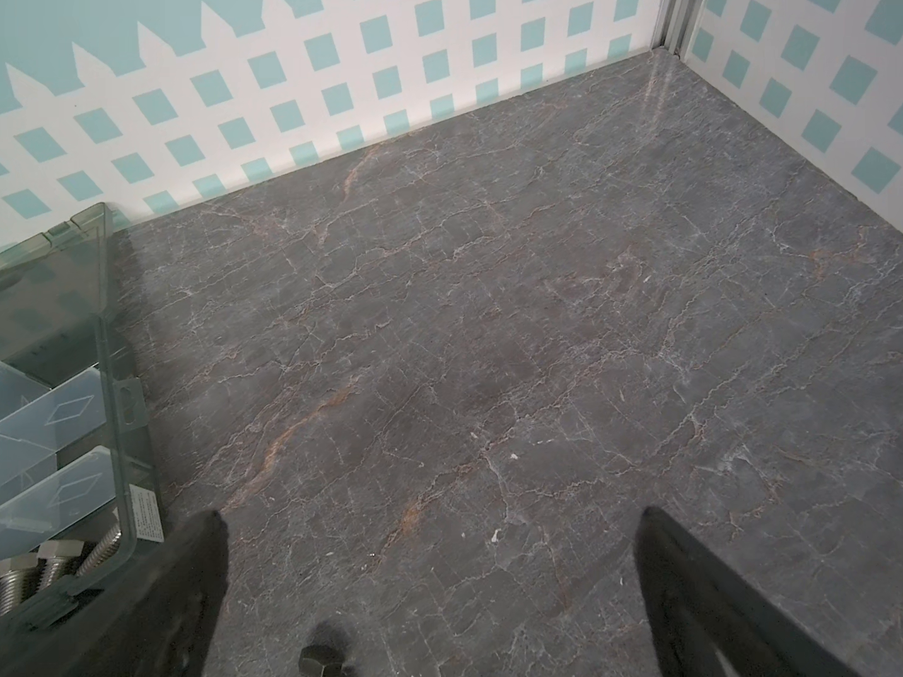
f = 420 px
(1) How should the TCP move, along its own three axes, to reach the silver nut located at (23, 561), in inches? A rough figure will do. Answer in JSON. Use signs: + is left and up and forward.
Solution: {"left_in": 10, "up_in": -7, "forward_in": 5}
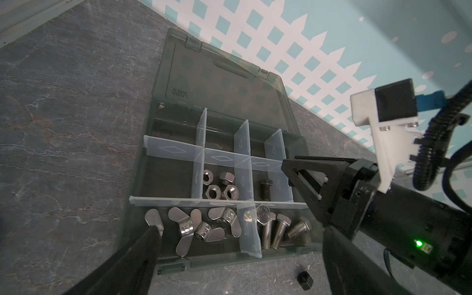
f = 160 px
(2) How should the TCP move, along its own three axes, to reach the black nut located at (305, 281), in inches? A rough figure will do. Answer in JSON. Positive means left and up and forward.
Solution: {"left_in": -4, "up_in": -8, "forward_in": 3}
